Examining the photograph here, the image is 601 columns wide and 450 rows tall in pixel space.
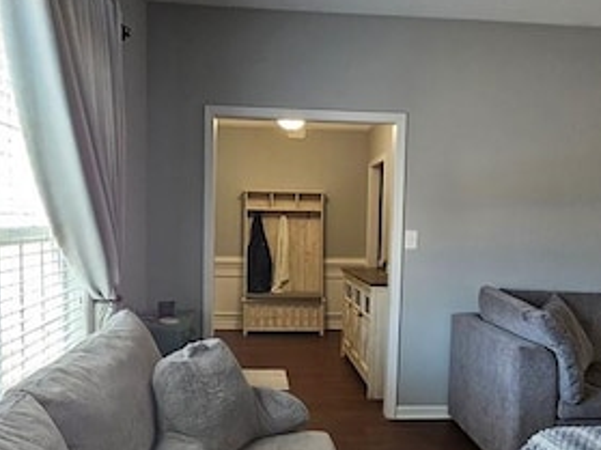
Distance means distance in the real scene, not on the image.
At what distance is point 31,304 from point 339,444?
1.96 meters

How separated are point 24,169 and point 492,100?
9.32 ft

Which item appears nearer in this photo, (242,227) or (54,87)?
(54,87)

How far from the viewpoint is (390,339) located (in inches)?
149

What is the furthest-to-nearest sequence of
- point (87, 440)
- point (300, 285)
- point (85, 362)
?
point (300, 285)
point (85, 362)
point (87, 440)

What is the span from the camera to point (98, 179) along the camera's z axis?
6.79ft

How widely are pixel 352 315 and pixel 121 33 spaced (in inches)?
120

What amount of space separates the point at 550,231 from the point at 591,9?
53.3 inches

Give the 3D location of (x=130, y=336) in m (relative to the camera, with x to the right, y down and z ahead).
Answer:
(-0.58, 0.39, 2.03)

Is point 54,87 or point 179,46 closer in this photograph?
point 54,87

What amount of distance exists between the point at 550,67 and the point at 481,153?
0.72 meters

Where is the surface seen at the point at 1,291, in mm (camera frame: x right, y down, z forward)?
(-931, 216, 1861)

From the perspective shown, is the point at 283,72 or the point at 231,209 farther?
the point at 231,209

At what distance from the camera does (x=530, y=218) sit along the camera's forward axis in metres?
3.80

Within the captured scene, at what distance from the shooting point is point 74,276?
246 centimetres

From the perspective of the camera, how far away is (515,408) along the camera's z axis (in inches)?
108

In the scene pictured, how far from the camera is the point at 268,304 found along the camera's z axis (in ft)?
21.0

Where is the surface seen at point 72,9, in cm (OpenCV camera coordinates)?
(-70, -66, 190)

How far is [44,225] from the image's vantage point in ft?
7.32

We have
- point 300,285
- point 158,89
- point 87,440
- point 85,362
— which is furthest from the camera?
point 300,285

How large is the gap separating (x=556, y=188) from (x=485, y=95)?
0.77 meters

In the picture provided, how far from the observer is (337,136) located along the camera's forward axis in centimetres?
687

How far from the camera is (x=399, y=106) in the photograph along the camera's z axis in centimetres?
374
